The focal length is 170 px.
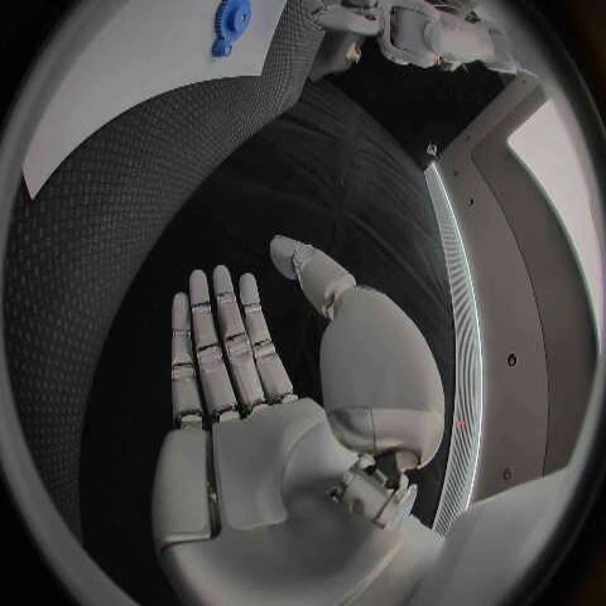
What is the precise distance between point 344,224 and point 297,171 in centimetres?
37.1

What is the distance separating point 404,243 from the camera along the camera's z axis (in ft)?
3.56

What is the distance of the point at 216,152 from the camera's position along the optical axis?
26.0cm

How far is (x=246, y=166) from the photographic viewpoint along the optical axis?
784mm

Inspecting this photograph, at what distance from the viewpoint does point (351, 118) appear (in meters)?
1.36

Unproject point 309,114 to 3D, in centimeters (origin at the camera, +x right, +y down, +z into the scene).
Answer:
(10.5, -128.2, 111.3)

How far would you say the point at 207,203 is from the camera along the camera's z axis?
652mm

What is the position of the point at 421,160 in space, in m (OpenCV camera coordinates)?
(1.718, -1.581, 1.691)

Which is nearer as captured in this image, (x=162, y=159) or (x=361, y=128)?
(x=162, y=159)

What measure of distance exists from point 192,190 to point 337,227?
2.529 ft

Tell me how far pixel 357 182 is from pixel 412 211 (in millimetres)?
635

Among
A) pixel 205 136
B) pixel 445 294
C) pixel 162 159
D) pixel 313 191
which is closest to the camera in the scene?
pixel 162 159

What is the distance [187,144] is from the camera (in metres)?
0.18

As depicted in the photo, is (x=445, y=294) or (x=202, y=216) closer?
(x=202, y=216)

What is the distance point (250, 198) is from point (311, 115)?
100.3cm

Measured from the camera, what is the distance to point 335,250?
2.759ft

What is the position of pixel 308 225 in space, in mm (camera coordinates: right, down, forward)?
(55, -309, 821)

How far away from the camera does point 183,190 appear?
0.745ft

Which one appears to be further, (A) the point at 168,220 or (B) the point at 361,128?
(B) the point at 361,128

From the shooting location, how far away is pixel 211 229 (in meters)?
0.64

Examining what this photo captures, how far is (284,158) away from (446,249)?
161.6cm

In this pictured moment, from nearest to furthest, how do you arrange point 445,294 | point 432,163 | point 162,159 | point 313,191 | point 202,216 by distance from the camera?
point 162,159 < point 202,216 < point 313,191 < point 445,294 < point 432,163

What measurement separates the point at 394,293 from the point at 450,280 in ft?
2.93
